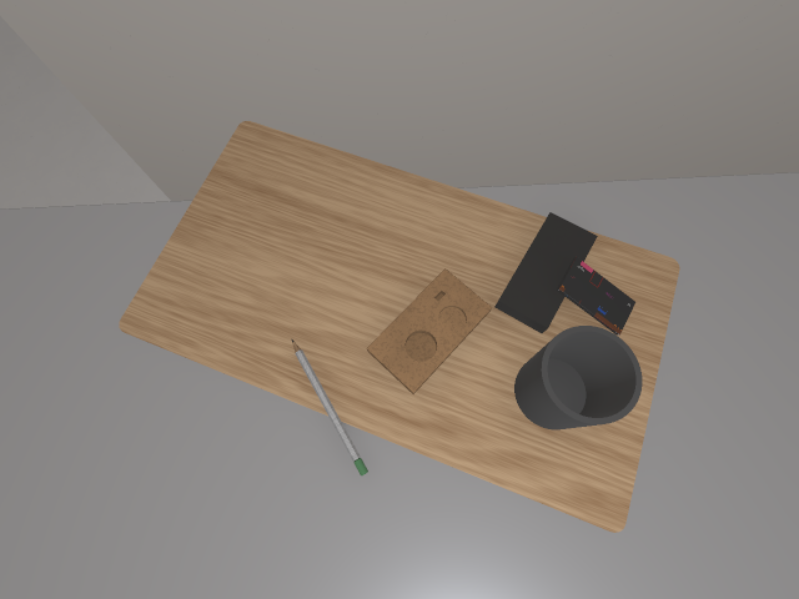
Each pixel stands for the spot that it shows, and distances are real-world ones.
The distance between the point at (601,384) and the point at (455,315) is 15 cm.
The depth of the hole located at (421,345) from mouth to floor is 1 cm.
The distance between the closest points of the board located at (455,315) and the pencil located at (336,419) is 5 cm.
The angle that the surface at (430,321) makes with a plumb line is 90°.
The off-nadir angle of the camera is 19°.
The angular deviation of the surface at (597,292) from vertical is 72°.
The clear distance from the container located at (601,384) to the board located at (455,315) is 6 cm.
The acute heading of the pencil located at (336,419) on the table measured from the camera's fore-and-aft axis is 28°.
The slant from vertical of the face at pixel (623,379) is 1°.
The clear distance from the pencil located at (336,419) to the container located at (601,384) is 15 cm.
